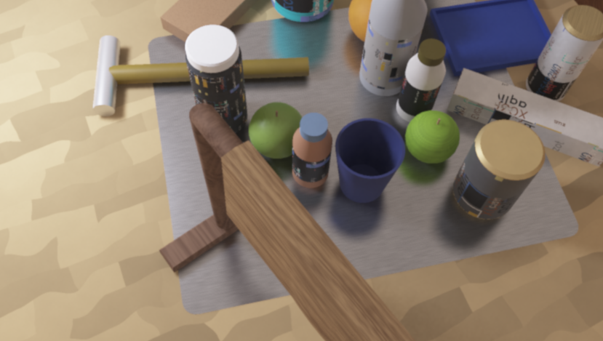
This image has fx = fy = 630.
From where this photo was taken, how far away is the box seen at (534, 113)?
30.4 inches

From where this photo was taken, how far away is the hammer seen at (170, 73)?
31.7 inches

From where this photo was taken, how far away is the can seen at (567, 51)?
28.8 inches

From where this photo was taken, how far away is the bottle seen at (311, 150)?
27.0 inches

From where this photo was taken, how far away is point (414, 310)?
27.1 inches

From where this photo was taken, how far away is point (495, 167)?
25.6 inches

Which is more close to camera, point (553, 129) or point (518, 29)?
point (553, 129)

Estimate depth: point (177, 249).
27.7 inches

